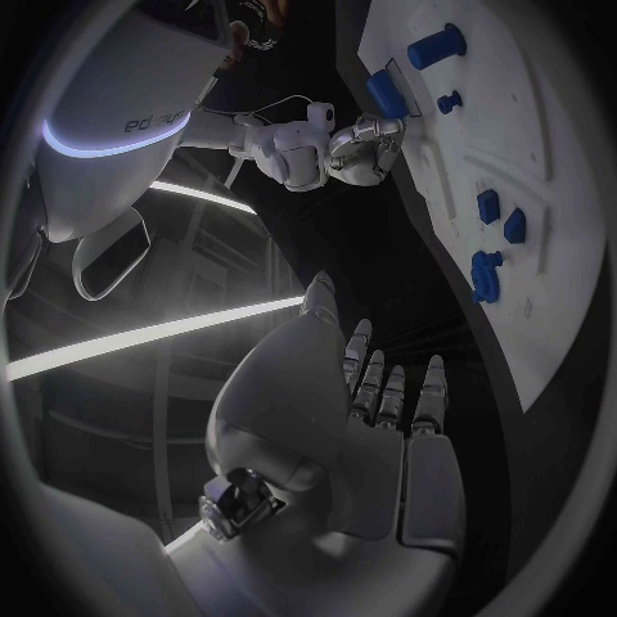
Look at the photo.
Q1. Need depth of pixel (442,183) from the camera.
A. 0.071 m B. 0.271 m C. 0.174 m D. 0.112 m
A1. C

